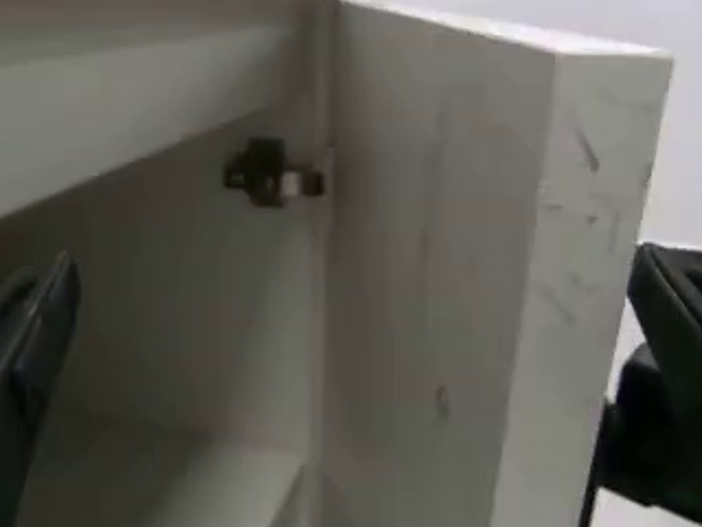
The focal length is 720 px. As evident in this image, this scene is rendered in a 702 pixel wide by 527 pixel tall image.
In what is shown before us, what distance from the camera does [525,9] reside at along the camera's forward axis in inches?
67.33

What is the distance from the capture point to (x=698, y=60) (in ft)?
5.53

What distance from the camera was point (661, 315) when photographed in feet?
0.40

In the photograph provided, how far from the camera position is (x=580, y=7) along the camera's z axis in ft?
5.57
